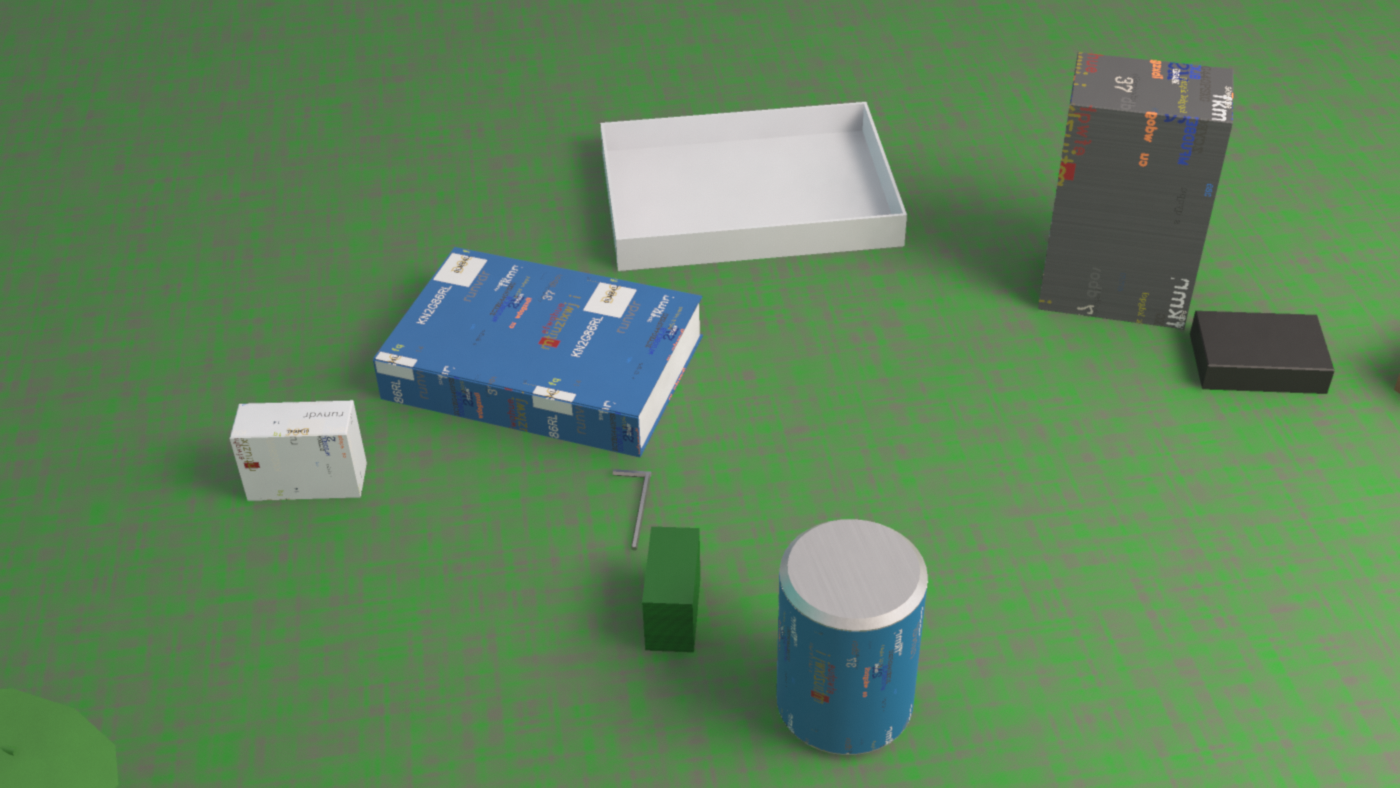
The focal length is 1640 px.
Depth estimate for the box seen at (1136,188), please.
A) 343.9 centimetres B) 105.7 centimetres C) 58.6 centimetres D) 190.7 centimetres
B
Which of these is closer to the viewer: the book seen at (542,350) or the can seen at (849,635)?
A) the book B) the can
B
Between the spot at (588,558) and the spot at (665,243), which is nearer the lens?
A) the spot at (588,558) B) the spot at (665,243)
A
